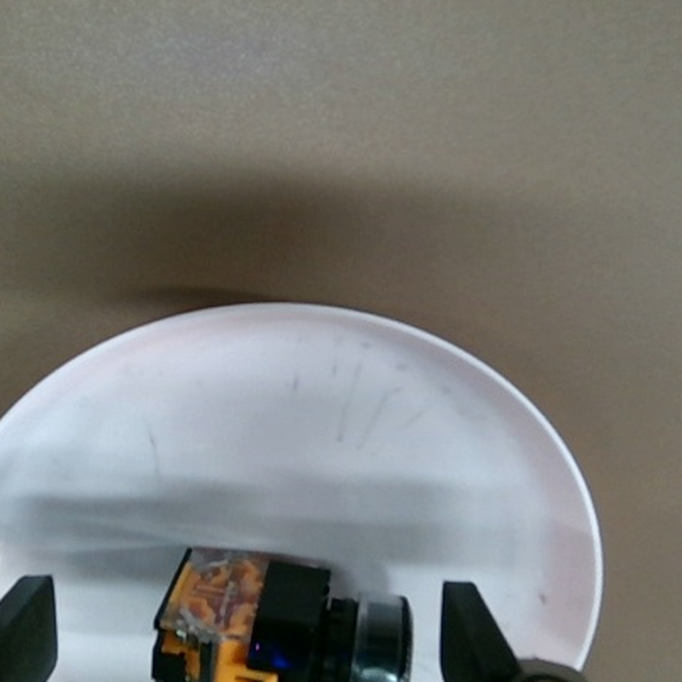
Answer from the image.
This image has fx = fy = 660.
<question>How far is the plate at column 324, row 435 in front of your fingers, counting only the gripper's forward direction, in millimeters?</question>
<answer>25 mm</answer>
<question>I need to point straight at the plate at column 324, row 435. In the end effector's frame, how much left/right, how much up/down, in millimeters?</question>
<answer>19 mm to the right; 35 mm up</answer>
